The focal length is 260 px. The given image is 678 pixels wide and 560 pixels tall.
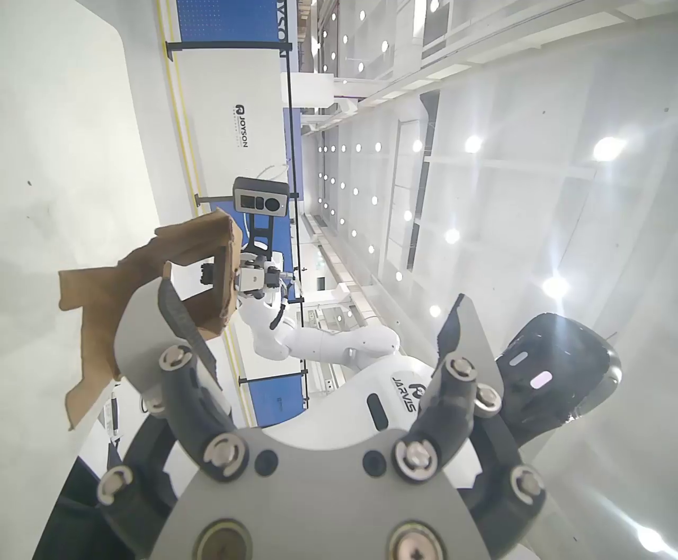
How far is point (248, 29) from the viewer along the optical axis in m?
2.198

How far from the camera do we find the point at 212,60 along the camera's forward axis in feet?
7.405

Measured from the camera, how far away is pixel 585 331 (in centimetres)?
40.0

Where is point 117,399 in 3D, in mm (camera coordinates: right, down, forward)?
(-1046, 579, 1227)

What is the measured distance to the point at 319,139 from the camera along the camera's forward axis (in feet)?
28.198

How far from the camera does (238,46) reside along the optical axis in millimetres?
2246

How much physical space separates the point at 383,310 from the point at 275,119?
18.373 ft

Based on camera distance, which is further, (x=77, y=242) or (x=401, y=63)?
(x=401, y=63)

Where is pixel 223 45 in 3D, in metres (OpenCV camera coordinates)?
(-0.940, -2.228, 2.223)

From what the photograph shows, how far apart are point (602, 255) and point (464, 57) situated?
12.143 feet

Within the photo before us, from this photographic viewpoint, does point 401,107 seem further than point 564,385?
Yes

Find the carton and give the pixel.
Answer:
(106,286)

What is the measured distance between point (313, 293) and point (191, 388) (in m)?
7.901

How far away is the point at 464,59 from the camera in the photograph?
3880mm

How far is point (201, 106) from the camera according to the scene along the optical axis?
7.895 ft

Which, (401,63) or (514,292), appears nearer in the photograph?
(514,292)

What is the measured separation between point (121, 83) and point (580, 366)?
1.002 meters

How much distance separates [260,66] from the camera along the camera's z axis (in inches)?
92.23
